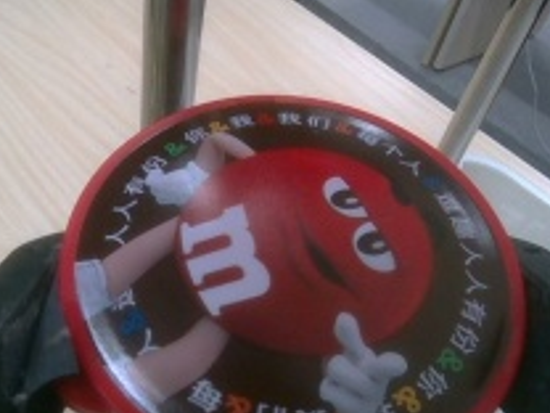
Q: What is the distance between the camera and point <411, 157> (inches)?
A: 3.7 in
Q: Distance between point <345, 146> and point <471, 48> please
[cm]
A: 200.9 cm
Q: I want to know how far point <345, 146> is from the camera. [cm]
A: 9.2 cm
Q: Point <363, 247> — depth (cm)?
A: 8.2 cm
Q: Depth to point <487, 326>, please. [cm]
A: 7.8 cm
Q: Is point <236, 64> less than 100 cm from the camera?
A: yep
